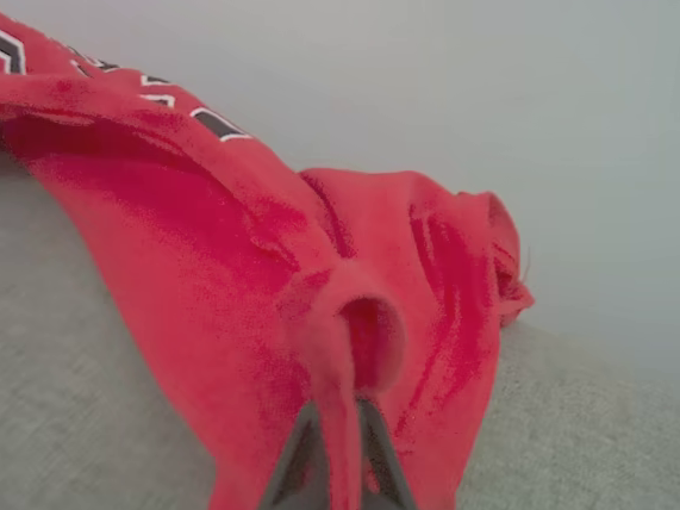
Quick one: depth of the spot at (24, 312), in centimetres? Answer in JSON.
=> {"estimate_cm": 16.7}
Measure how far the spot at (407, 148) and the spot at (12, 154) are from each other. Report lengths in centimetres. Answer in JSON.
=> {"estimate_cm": 18.0}
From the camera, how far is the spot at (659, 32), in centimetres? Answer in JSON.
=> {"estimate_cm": 24.0}
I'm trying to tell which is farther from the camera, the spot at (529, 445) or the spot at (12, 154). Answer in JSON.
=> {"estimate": "spot at (12, 154)"}
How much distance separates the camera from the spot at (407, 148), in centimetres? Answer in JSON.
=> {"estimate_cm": 30.6}
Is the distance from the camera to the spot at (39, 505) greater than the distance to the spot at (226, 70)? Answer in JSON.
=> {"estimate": false}
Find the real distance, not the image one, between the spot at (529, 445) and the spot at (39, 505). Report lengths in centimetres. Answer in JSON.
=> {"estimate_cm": 13.5}
